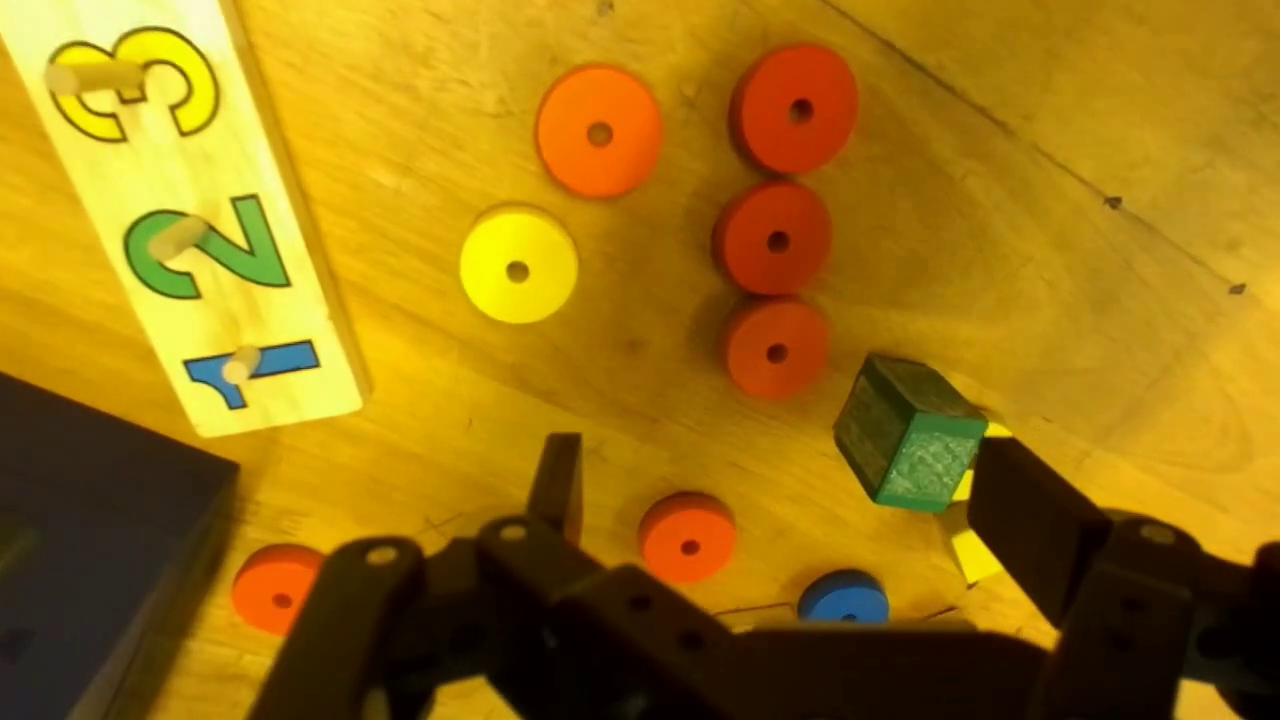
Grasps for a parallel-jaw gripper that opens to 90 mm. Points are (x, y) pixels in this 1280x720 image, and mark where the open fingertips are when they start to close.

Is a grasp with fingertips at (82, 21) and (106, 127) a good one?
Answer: Yes

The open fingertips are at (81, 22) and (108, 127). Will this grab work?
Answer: Yes

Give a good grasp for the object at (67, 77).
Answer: [[82, 14], [116, 134]]

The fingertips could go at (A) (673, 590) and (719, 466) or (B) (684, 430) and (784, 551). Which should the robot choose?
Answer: A

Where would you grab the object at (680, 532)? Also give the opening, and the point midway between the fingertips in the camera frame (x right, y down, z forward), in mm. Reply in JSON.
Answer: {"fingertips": [[613, 546], [760, 508]], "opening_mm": 59, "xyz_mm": [17, 64, 287]}

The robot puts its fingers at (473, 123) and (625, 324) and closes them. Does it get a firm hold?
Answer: No

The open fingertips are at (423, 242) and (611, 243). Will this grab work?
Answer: Yes

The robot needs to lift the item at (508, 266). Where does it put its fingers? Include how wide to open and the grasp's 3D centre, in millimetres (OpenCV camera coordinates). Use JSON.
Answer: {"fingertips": [[427, 245], [609, 274]], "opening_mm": 57, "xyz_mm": [-39, -33, 233]}

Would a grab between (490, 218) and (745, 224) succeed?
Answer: No

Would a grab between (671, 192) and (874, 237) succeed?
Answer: Yes

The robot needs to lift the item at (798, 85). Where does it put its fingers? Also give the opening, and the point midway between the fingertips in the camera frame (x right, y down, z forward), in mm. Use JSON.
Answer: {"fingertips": [[678, 236], [855, 232]], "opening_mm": 59, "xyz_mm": [40, -42, 237]}

